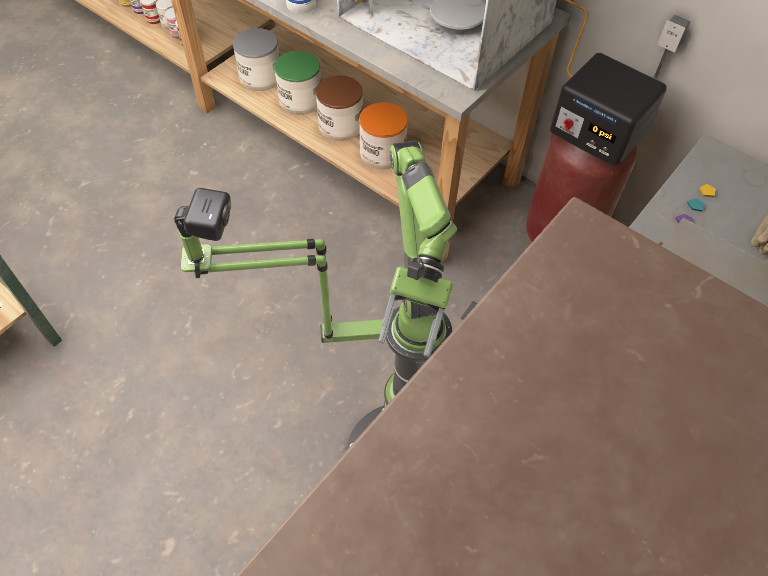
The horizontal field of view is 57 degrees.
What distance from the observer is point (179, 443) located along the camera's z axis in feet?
8.488

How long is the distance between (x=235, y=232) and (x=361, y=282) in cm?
61.8

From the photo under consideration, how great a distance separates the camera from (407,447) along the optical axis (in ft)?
2.954

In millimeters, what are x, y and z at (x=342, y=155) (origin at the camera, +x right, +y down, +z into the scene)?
(-181, -579, 3097)

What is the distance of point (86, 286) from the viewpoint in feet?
9.707

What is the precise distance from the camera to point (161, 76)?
3.690 meters

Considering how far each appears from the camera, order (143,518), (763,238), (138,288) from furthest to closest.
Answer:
(138,288), (143,518), (763,238)

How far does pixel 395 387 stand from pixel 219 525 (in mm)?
902

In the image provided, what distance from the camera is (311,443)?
2.597m

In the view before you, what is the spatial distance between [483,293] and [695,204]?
0.989 meters

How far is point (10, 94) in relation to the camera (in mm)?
3594

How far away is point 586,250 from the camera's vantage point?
108.0 cm

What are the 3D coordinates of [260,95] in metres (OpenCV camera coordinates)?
(-0.575, -0.896, 3.299)

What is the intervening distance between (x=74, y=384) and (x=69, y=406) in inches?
3.58

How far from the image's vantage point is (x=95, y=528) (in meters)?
2.414

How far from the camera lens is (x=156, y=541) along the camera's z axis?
2394 millimetres

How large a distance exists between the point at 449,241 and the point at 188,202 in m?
1.205

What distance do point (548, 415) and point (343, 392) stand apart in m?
1.837

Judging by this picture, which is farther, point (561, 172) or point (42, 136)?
point (42, 136)

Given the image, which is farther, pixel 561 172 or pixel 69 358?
pixel 69 358

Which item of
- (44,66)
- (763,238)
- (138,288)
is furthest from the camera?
(44,66)

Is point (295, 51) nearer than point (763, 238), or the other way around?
point (763, 238)

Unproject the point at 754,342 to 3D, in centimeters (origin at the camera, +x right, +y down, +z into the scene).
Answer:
(52.0, 7.7, 99.5)
